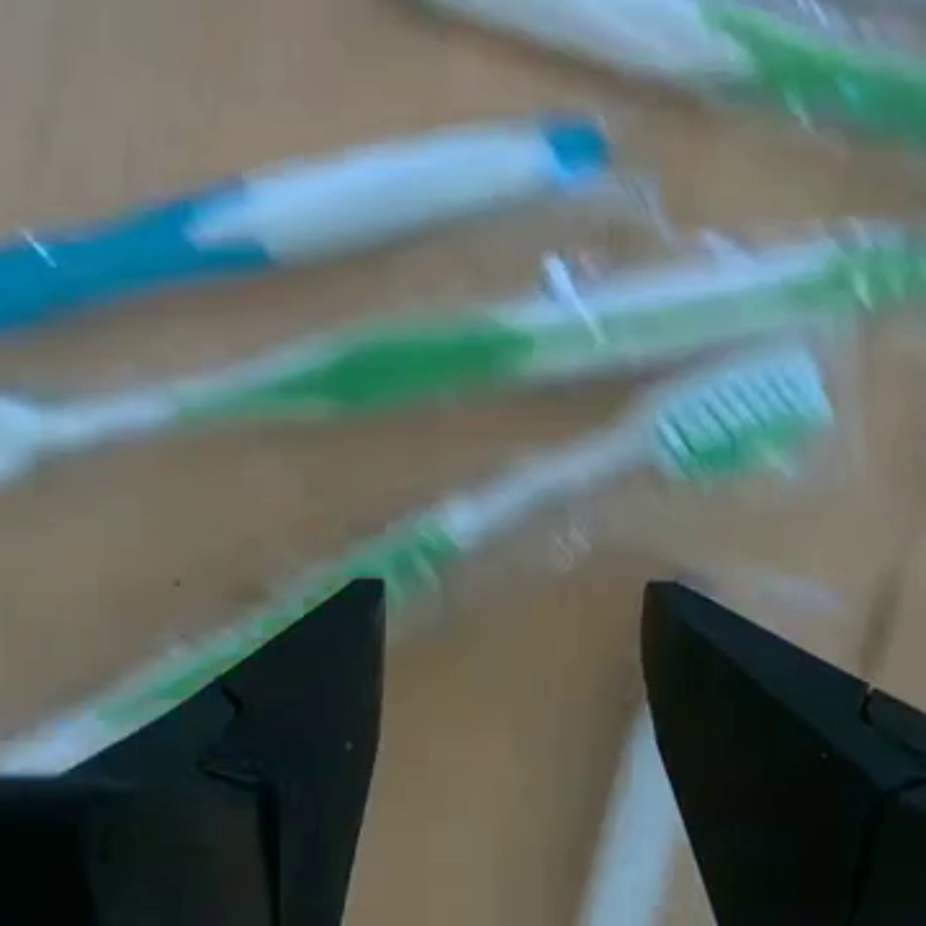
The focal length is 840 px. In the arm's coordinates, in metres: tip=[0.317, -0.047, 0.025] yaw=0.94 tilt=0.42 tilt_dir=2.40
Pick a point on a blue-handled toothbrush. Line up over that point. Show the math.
Blue-handled toothbrush: pixel (309, 209)
Spot straight below the gripper: (487, 597)
Gap right in the picture ≈ -0.029 m
Gap up in the picture ≈ 0.062 m
Picture right, in the arm's axes = (cos(yaw), sin(yaw)) = (cos(0.94), sin(0.94)) = (0.590, 0.808)
Picture up, in the arm's axes = (-sin(yaw), cos(yaw)) = (-0.808, 0.590)
Move = gap right × picture right + gap up × picture up = -0.029 × (0.590, 0.808) + 0.062 × (-0.808, 0.590) = (-0.067, 0.013) m
Target = tip + move = (0.317, -0.047) + (-0.067, 0.013) = (0.250, -0.034) m
Length of the move = √((-0.067)² + 0.013²) = 0.068 m
Already lined up (within 0.02 m)? 0.068 ≥ 0.02, so no
